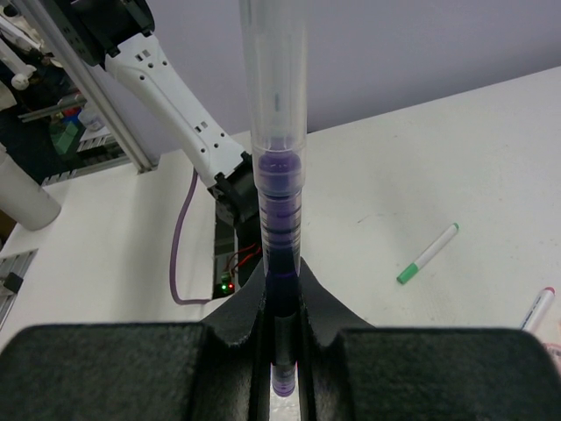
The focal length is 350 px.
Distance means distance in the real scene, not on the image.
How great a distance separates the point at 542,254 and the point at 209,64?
2.026 feet

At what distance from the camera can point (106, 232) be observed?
66.6 centimetres

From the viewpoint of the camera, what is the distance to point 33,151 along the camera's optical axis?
140.1 cm

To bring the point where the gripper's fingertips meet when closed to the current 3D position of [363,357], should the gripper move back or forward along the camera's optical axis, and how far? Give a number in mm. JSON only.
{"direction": "back", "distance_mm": 112}

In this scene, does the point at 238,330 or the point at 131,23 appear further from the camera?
the point at 131,23

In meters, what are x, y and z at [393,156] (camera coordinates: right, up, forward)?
(0.191, 0.107, 0.621)

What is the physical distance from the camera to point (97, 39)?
0.380 metres

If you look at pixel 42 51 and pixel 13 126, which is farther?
pixel 13 126

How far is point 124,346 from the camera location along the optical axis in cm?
3.3

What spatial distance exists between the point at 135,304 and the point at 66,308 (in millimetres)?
133

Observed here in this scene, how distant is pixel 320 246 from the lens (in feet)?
1.745

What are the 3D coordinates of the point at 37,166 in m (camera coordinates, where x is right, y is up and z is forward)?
(-1.063, 0.211, 1.447)

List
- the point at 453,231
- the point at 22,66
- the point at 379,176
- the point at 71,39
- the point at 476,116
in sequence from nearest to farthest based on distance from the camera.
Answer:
the point at 71,39 < the point at 453,231 < the point at 379,176 < the point at 476,116 < the point at 22,66

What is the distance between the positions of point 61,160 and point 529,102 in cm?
165.3

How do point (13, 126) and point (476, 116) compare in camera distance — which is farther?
point (13, 126)

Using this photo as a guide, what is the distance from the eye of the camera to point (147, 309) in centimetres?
52.7

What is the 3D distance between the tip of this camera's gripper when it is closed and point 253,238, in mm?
393

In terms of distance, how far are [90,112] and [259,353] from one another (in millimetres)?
1275

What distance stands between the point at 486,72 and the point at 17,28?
55.48 inches

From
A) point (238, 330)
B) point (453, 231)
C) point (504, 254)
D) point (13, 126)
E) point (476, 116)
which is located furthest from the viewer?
point (13, 126)

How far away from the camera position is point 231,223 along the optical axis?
0.502 metres

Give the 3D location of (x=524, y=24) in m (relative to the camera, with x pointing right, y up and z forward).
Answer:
(0.453, 0.366, 0.651)

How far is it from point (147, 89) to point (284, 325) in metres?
0.386

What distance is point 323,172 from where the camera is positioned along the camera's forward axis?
637mm

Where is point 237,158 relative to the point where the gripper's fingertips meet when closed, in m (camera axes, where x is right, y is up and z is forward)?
(-0.064, 0.093, 0.305)

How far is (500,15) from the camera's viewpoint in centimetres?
63.4

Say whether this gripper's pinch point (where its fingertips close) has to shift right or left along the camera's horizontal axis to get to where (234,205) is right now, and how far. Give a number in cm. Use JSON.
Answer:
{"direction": "left", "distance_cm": 6.9}
